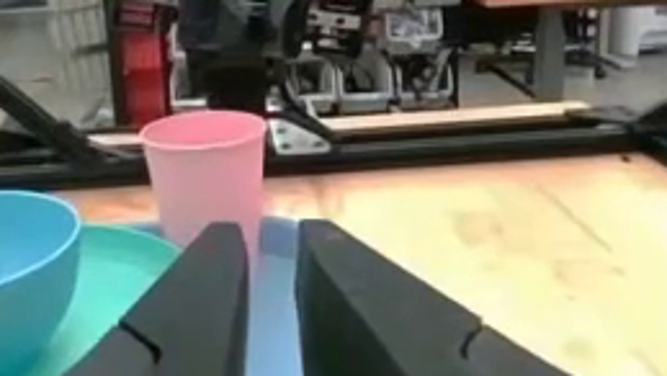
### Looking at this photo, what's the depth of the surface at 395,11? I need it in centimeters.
The camera is 227.5 centimeters from the surface at 395,11.

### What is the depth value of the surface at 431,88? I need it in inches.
About 94.2 inches from the camera.

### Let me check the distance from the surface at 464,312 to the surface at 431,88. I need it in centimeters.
They're about 234.2 centimeters apart.

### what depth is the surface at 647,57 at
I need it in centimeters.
It's 434.3 centimeters away.

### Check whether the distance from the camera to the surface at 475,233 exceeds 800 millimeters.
no

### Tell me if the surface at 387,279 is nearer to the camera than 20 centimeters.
yes

